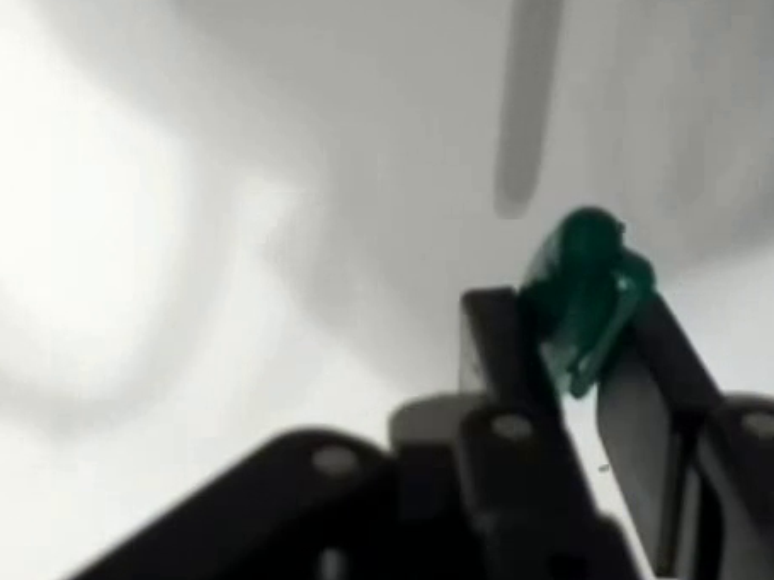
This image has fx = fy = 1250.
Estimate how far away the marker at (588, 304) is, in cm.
16.0
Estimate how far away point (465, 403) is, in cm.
14.5
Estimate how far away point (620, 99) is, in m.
0.311
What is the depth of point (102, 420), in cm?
32.7
